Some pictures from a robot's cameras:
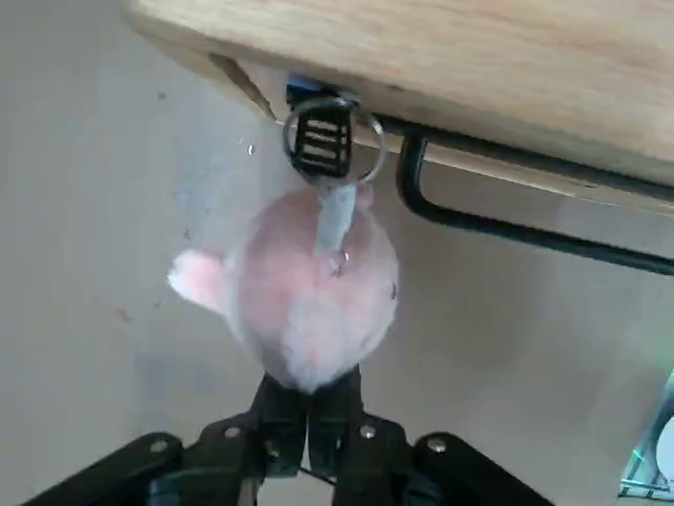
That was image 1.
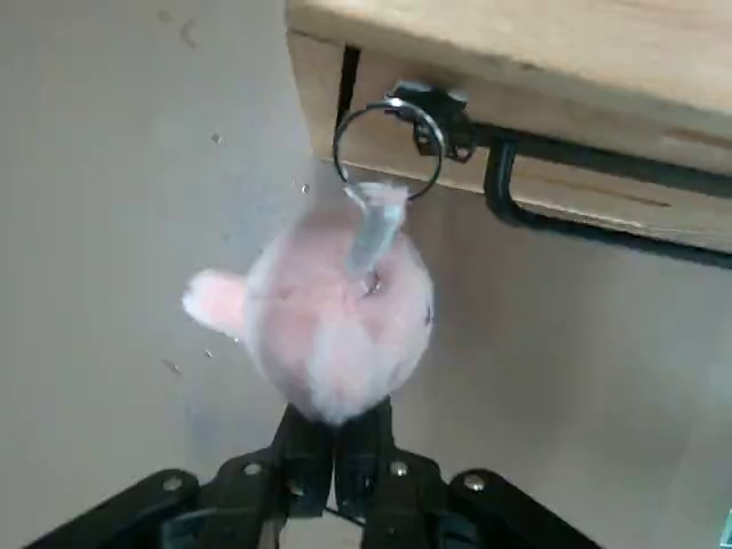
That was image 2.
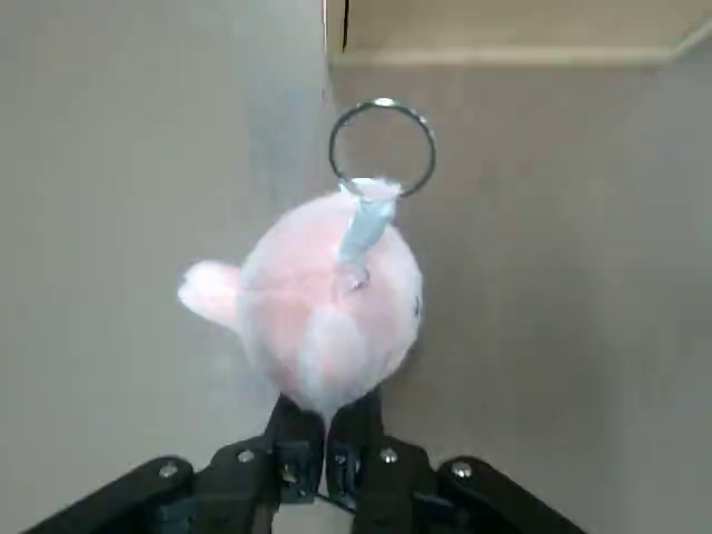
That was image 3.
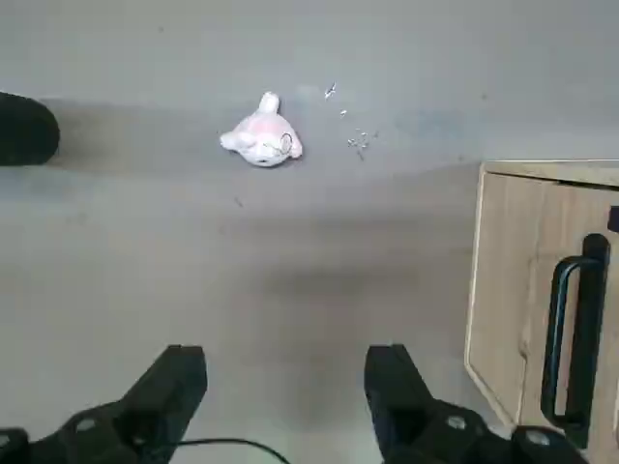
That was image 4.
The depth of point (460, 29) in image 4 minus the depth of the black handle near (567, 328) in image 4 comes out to 15.1cm.
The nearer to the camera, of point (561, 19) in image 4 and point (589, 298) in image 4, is point (589, 298) in image 4.
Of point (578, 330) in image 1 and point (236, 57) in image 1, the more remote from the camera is point (578, 330) in image 1.
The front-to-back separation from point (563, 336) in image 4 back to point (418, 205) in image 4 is 20.0cm.
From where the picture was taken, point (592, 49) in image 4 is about 51.6cm away.
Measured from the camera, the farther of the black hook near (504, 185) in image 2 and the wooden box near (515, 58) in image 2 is the black hook.
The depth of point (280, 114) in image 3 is 38.0cm.
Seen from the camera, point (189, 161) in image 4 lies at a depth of 55.1cm.
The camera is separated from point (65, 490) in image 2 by 43.7cm.
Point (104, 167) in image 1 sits 37.6cm from the camera.
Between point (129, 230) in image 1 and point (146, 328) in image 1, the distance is 10.4cm.
